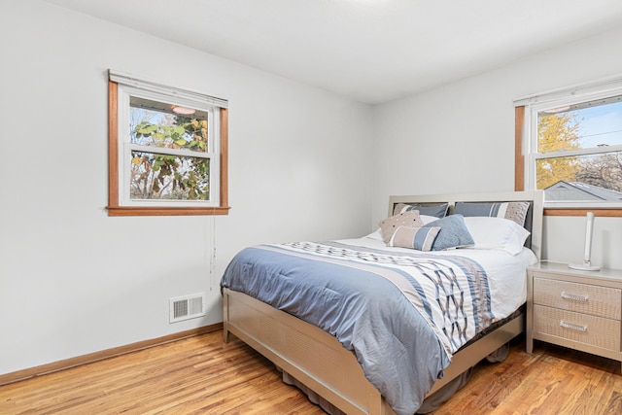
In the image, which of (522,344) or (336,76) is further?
(336,76)

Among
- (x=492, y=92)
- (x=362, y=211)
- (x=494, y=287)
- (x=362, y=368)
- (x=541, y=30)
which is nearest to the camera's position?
(x=362, y=368)

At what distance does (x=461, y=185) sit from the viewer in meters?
3.50

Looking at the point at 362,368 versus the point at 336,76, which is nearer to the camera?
the point at 362,368

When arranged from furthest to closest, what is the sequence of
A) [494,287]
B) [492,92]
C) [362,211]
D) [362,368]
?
[362,211]
[492,92]
[494,287]
[362,368]

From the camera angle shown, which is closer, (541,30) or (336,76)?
(541,30)

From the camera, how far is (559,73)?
2.80m

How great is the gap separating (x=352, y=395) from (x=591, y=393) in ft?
4.88

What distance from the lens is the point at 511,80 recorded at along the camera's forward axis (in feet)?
10.2

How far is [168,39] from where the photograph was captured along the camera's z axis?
2.71m

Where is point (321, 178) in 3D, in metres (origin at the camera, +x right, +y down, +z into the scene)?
(0.12, -0.34, 3.83)

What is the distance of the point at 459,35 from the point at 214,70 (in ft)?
6.80

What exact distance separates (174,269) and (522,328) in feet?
9.26

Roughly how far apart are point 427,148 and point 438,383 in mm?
2731

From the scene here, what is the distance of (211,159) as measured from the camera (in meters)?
3.01

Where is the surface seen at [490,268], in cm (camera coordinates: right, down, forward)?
(117, 40, 217)

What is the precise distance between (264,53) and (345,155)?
1590 millimetres

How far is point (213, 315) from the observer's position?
2.98m

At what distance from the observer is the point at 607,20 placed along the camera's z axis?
240 cm

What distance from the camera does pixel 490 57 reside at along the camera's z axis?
299 cm

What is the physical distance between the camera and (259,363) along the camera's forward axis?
2.35 m

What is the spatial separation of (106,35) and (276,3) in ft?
4.26

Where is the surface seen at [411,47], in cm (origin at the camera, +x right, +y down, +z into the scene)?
(85, -135, 280)
